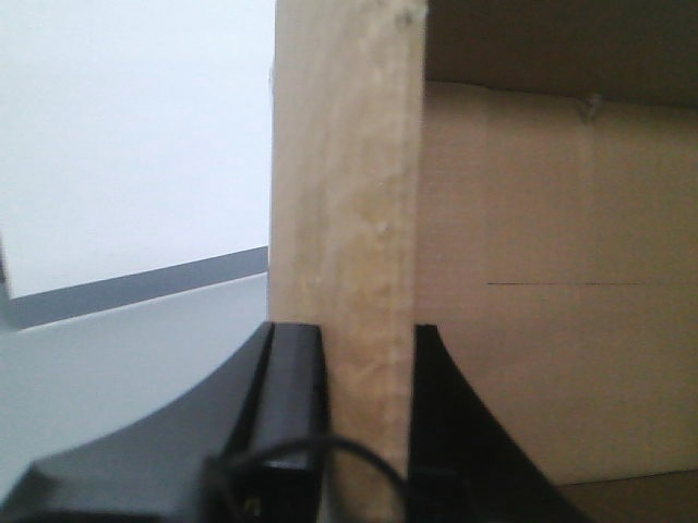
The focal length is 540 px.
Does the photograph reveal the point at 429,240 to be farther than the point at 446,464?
Yes

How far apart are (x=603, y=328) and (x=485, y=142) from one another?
0.154m

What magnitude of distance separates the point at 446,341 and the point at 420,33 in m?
0.305

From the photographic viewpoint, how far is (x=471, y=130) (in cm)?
36.1

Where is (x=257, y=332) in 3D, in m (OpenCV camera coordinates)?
(-0.015, 0.020, 0.110)

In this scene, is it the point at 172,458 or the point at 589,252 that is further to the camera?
the point at 589,252

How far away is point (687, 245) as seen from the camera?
0.392 metres

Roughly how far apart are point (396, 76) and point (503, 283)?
1.023 ft

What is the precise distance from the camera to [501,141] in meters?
0.366

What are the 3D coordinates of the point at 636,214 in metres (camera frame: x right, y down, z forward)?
(0.215, -0.015, 0.384)

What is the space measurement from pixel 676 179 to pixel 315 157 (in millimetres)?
375

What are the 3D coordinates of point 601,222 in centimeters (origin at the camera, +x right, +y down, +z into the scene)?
(18.7, -0.9, 37.9)

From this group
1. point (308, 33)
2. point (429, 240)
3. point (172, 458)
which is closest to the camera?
point (172, 458)

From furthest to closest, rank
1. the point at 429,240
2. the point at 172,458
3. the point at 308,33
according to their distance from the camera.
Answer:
the point at 429,240 > the point at 308,33 > the point at 172,458

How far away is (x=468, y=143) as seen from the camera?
0.361 m

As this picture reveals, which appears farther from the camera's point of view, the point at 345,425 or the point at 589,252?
the point at 589,252

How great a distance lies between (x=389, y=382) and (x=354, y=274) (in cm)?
1.7

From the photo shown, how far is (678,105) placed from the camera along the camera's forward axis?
1.281 ft

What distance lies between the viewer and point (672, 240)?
0.391 meters

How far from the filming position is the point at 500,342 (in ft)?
1.186

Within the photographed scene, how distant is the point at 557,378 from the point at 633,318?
0.073 meters

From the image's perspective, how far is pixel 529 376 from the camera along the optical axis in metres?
0.361

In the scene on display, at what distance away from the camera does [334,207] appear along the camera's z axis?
3.87 inches
